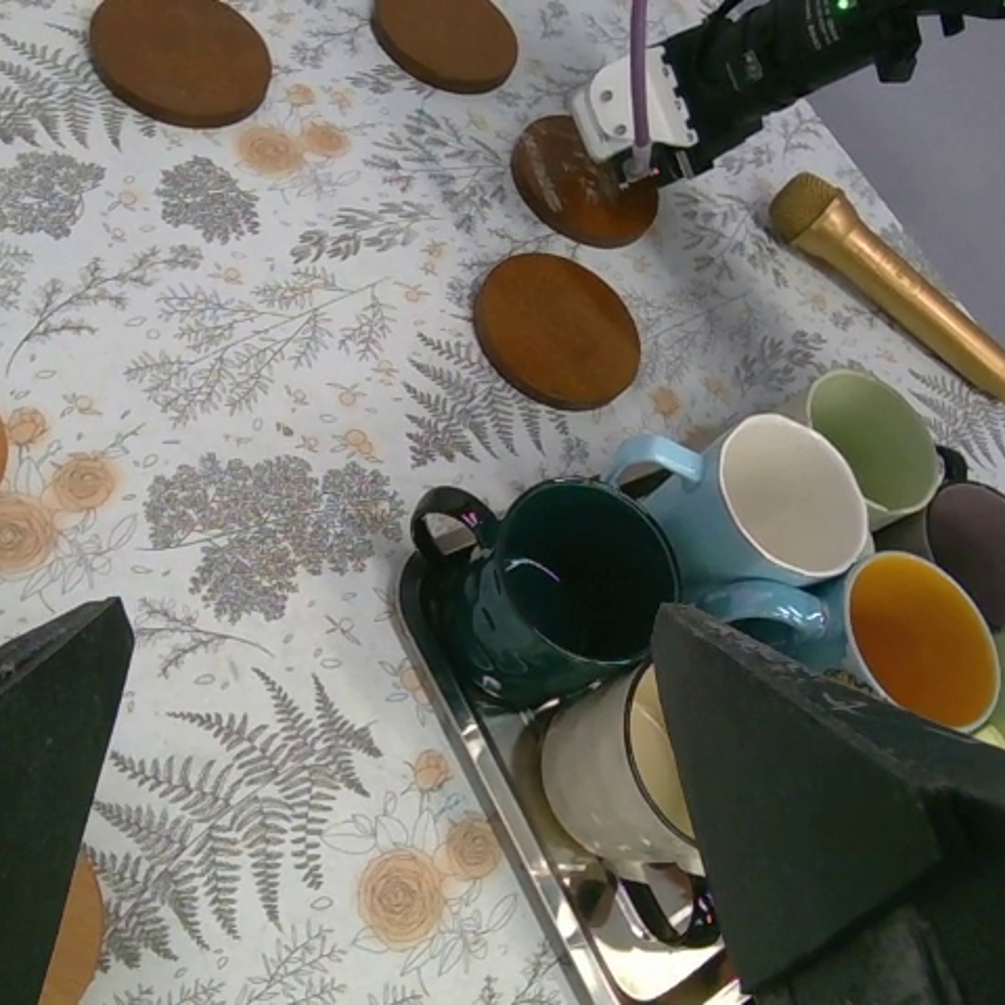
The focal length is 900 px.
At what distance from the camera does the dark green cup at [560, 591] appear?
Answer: 46.6 centimetres
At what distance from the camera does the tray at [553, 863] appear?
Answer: 41.7 centimetres
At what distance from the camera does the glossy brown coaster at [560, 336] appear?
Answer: 55.0 centimetres
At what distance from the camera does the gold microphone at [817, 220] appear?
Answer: 64.5 centimetres
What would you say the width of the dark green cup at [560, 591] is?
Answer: 11.3 centimetres
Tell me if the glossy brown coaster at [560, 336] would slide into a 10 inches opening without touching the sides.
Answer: yes
